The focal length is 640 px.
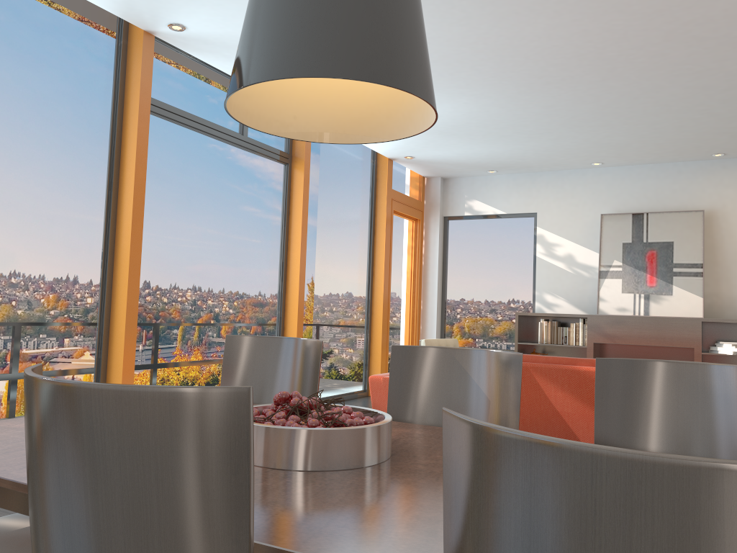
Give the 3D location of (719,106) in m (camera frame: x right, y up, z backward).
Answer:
(3.32, 1.55, -6.04)

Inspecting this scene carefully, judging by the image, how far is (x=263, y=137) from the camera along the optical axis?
21.1 ft

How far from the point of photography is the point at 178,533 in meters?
0.89

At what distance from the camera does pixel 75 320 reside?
452 cm

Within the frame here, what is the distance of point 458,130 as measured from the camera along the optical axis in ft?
23.4

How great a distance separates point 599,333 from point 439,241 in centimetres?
273

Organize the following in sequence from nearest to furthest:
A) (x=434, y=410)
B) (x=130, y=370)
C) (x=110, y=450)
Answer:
1. (x=110, y=450)
2. (x=434, y=410)
3. (x=130, y=370)

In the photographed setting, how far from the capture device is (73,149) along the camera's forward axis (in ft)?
14.8

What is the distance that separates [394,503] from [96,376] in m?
4.01

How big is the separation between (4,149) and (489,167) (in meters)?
6.23

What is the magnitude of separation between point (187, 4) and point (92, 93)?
97 cm

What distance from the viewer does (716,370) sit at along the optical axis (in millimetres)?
1900

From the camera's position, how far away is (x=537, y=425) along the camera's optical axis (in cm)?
404

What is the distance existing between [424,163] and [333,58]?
741cm

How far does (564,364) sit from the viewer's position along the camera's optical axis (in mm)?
3990

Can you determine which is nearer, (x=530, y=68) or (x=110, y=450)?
(x=110, y=450)

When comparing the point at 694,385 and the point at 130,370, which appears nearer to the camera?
the point at 694,385

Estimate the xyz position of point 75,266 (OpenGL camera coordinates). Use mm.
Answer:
(-2075, 29, -4527)

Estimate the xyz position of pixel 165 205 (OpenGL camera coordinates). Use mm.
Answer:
(-1675, 540, -5276)

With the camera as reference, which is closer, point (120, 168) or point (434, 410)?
point (434, 410)

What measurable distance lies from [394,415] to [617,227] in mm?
6857

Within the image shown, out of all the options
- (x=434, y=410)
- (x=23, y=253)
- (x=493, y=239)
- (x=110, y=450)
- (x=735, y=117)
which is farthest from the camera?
(x=493, y=239)

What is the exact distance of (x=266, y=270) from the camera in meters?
6.48
